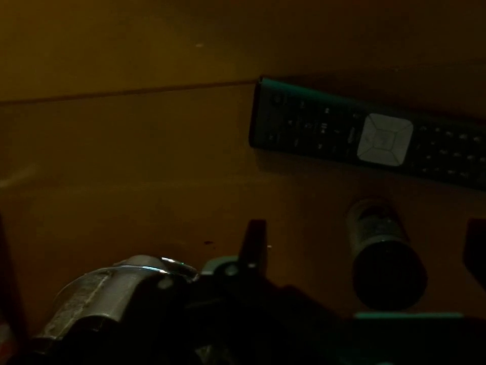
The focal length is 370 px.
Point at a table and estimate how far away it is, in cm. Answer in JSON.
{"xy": [98, 137], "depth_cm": 30.2}
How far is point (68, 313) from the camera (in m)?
0.268
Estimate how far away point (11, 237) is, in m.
0.339
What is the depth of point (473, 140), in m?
0.256
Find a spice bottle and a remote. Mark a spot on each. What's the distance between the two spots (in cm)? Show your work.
Spice bottle: at (387, 254), depth ≈ 22.3 cm
Remote: at (387, 137), depth ≈ 26.3 cm
Gap across the image ≈ 7.6 cm
Depth gap = 26.3 − 22.3 = 4.0 cm
Total distance = √(gap across the image² + depth gap²) = √(7.6² + 4.0²) = 8.6 cm
